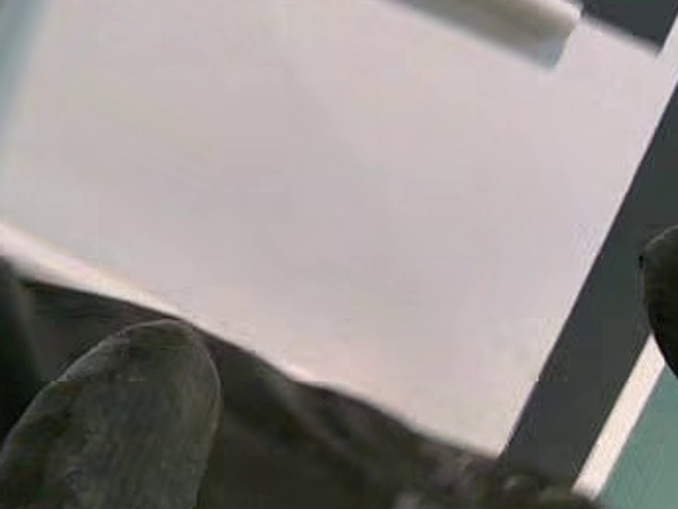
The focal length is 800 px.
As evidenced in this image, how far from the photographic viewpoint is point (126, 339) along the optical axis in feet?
0.295

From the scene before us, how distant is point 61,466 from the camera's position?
67 millimetres

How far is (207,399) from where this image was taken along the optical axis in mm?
98

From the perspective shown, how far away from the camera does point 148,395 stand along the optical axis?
82 millimetres

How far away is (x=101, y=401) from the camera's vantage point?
7.4 centimetres

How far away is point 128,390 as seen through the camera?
79 millimetres

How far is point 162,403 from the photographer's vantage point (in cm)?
8.4
